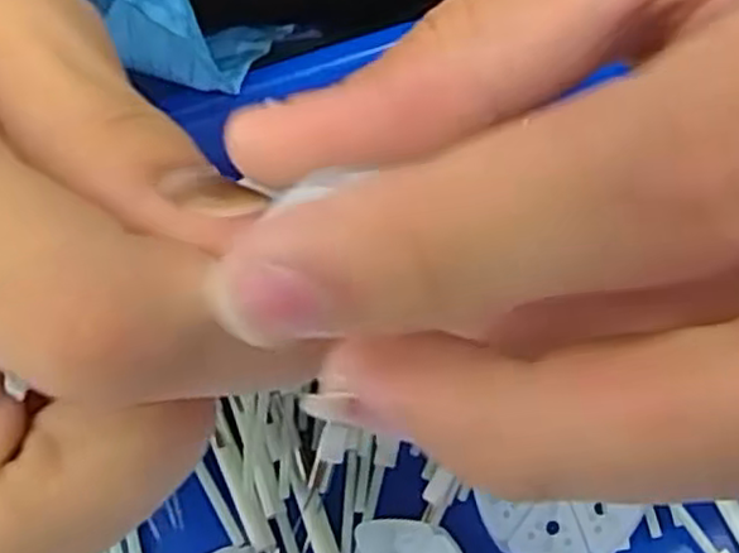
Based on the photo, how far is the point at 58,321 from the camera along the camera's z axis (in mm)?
95

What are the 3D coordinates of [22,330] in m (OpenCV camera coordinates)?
(-0.036, 0.005, 0.095)

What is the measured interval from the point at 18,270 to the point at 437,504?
0.379ft

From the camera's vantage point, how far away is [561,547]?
0.172m

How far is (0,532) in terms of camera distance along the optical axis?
3.96 inches

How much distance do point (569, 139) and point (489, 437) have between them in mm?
32

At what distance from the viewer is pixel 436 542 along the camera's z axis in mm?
173

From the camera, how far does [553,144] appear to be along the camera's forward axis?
0.070 meters

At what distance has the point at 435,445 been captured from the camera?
86 mm

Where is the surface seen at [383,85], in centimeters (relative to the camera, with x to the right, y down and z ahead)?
(0.2, -2.3, 9.9)

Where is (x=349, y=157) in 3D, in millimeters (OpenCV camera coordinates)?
(-2, -15, 100)

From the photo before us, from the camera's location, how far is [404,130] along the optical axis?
0.323 ft

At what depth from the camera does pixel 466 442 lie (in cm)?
8.4

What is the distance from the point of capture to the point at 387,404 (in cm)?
8.8

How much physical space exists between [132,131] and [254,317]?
0.159ft
